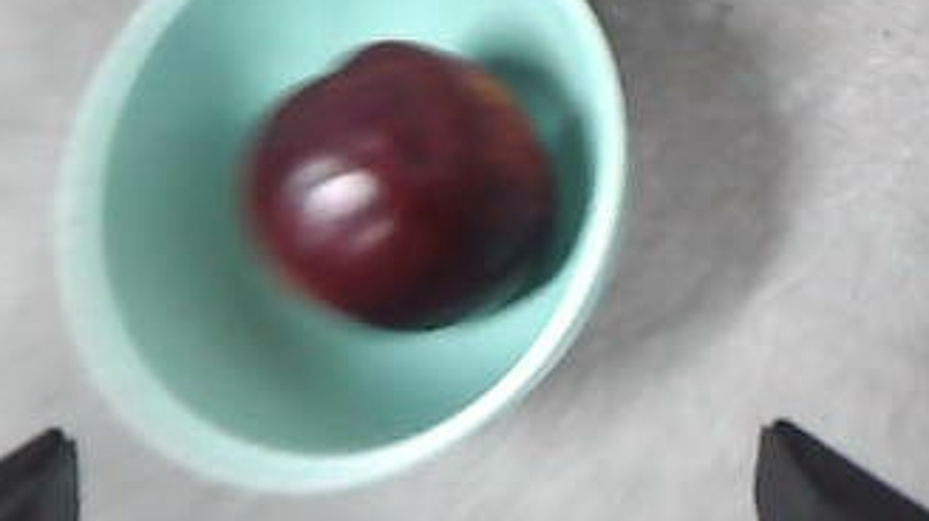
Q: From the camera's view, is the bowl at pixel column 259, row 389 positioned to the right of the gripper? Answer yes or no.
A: no
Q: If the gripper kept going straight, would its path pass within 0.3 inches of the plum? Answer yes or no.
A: no
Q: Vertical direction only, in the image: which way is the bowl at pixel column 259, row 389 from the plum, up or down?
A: down
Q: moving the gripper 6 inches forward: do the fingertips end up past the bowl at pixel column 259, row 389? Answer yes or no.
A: yes
